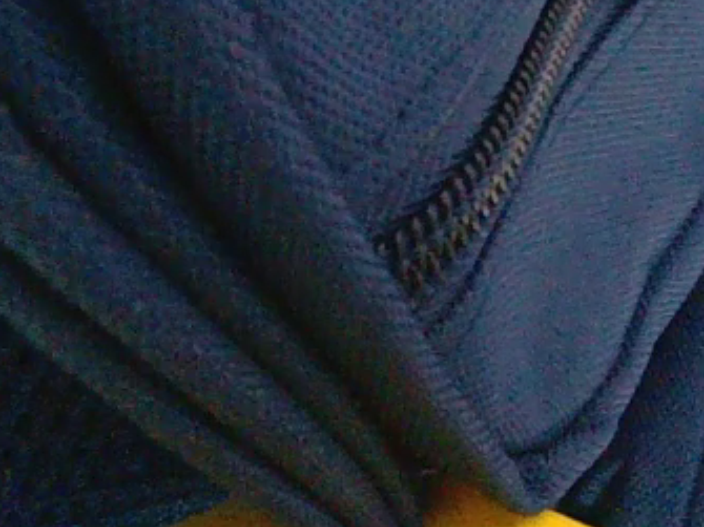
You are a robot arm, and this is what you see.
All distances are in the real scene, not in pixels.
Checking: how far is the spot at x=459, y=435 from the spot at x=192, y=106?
4.2 centimetres.
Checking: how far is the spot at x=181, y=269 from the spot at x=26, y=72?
1.9 centimetres.
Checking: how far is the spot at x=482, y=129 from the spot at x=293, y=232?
5.0 centimetres.
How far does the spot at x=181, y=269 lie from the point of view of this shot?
6.8 centimetres.
